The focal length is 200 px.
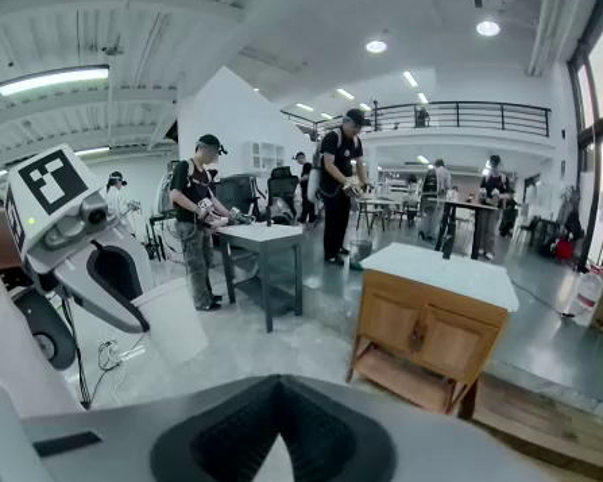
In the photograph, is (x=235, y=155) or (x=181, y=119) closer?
(x=181, y=119)

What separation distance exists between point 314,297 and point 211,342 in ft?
3.079

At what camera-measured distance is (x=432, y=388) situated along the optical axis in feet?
2.857

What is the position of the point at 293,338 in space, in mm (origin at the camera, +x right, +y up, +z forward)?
(-56, -758, 1476)

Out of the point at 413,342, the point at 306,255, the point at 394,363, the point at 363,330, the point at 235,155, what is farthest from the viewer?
the point at 235,155

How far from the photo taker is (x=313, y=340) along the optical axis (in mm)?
1444

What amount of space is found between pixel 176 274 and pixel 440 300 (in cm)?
309.6

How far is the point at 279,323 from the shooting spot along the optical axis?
1.656 meters

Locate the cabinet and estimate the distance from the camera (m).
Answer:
(443, 320), 0.660 m

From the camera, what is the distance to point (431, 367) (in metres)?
0.690

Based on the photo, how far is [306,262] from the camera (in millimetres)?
2280

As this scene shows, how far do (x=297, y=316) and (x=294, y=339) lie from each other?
31.0 cm

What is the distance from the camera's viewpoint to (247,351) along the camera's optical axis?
4.318 ft

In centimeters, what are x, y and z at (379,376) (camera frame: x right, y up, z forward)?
(47.3, -76.5, 99.4)

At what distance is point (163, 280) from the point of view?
2496 millimetres

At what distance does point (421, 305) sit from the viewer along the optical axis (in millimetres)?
719

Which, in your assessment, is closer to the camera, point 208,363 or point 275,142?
point 208,363

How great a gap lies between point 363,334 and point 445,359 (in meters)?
0.398
